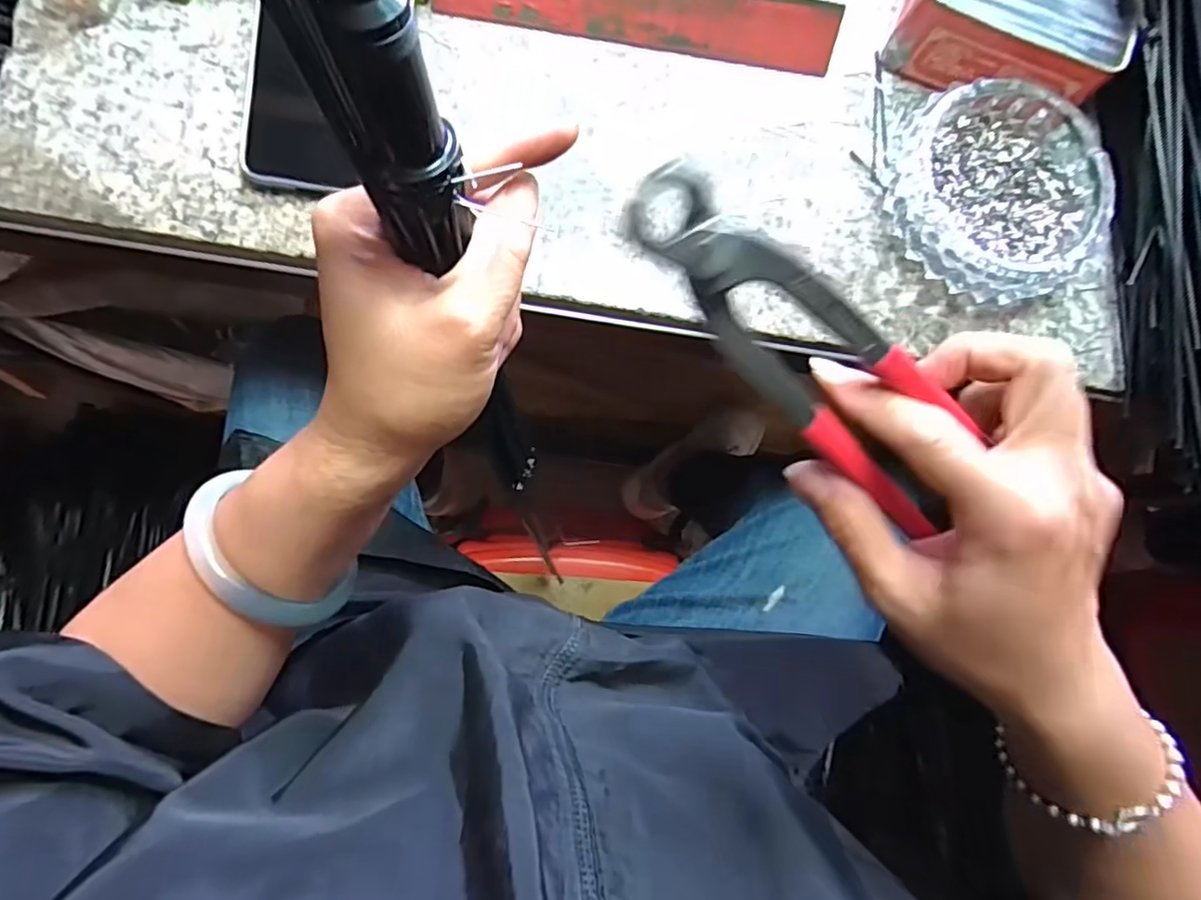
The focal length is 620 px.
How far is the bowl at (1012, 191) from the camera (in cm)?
35.3
